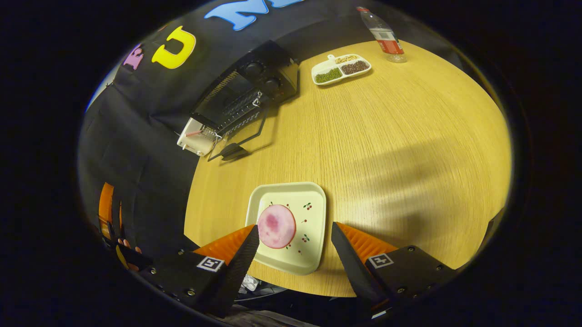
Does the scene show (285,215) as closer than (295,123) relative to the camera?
Yes

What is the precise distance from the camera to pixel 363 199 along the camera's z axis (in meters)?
0.15

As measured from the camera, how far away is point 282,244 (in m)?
0.17

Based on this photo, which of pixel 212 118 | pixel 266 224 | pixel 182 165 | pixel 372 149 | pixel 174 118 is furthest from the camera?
pixel 182 165

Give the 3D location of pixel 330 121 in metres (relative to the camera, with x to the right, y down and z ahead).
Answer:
(0.066, -0.089, 0.230)

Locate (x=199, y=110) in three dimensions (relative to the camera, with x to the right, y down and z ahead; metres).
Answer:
(-0.289, -0.202, 0.356)

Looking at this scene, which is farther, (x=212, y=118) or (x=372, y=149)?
(x=212, y=118)

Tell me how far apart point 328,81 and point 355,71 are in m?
0.07

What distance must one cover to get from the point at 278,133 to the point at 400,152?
0.24 meters

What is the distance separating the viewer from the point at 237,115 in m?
0.35

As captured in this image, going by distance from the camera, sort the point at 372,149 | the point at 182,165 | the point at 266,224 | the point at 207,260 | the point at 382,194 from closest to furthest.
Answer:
the point at 207,260 < the point at 382,194 < the point at 372,149 < the point at 266,224 < the point at 182,165

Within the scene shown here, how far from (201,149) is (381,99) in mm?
630

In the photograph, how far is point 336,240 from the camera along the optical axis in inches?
4.61

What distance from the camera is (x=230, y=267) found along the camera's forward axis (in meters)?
0.06

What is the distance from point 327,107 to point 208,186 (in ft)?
1.45

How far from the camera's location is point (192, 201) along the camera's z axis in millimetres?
510

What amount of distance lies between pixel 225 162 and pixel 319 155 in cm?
31.3

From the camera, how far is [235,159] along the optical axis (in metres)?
0.38

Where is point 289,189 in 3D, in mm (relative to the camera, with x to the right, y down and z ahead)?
(-3, 36, 207)

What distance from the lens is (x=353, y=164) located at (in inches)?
6.93

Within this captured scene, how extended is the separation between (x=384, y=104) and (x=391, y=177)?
0.450ft

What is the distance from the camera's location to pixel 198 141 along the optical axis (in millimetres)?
493

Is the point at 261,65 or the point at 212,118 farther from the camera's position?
the point at 212,118
